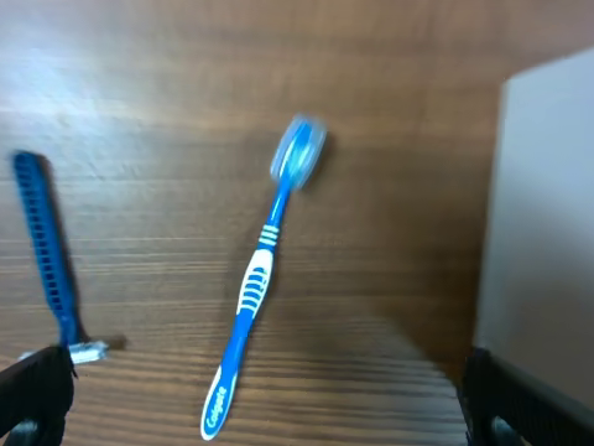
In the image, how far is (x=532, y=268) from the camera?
0.633ft

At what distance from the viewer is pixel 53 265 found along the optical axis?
0.658 ft

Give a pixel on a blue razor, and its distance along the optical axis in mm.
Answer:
[45,254], 202 mm

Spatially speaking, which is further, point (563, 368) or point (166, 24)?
point (166, 24)

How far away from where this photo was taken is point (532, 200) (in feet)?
0.64

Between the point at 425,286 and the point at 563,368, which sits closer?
the point at 563,368

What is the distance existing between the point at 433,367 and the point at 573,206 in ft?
0.39

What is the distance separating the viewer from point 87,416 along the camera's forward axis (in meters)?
0.22

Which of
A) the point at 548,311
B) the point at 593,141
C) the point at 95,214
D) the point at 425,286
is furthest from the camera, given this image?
the point at 425,286

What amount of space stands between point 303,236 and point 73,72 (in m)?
0.15

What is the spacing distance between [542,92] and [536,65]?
4.5cm

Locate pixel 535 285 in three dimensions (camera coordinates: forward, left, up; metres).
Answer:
(0.191, -0.109, -0.029)

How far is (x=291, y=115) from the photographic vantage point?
0.21 metres

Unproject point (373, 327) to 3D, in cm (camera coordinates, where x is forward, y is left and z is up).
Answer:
(23.3, -4.3, -6.0)

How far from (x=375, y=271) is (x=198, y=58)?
149 millimetres

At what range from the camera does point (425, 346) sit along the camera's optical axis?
238mm

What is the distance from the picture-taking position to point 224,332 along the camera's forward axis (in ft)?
0.73

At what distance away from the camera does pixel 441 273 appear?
0.23 meters
